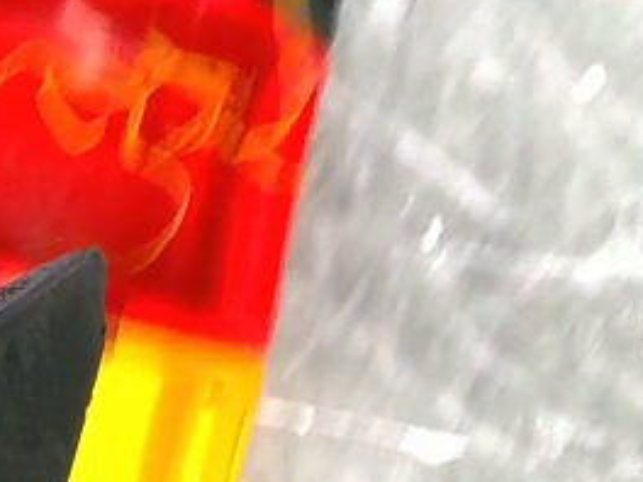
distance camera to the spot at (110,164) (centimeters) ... 37.7
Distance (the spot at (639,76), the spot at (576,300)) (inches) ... 4.4
